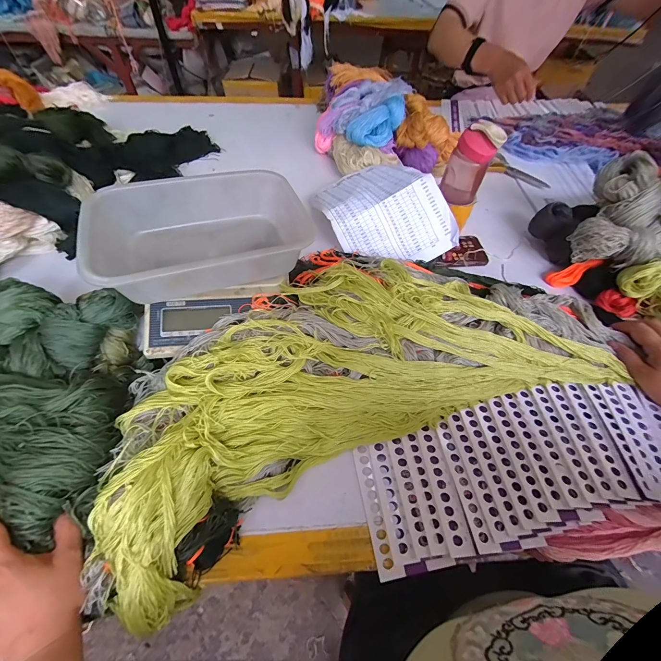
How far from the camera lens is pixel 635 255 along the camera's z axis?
0.505 metres

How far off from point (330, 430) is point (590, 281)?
21.11 inches

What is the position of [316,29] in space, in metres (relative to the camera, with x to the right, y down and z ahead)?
(-0.076, -1.674, 1.709)

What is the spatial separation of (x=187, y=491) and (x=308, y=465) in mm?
137

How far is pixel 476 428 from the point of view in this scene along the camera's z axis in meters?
0.394

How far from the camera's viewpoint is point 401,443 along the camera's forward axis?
392mm

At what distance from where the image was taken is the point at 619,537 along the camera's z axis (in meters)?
0.351

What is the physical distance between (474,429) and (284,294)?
312 mm

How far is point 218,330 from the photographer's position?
421 mm

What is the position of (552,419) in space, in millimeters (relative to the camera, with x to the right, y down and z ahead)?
(283, 113, 392)

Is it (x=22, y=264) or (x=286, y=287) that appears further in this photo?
(x=22, y=264)

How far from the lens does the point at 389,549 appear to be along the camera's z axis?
0.340m

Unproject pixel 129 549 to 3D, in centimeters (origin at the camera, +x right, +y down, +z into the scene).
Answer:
(-19.1, 20.8, 29.2)

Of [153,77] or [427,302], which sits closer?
[427,302]

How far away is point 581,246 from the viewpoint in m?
0.526

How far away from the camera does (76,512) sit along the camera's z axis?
1.045ft

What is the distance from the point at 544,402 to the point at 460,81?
1288 millimetres

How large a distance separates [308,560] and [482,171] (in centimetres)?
65.7

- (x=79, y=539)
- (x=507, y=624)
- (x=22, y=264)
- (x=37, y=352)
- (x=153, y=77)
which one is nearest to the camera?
(x=507, y=624)

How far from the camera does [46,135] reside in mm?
597

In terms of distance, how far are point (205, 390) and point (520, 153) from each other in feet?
3.315

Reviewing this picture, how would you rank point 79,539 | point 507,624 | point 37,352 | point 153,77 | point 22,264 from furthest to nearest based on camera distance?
1. point 153,77
2. point 22,264
3. point 37,352
4. point 79,539
5. point 507,624
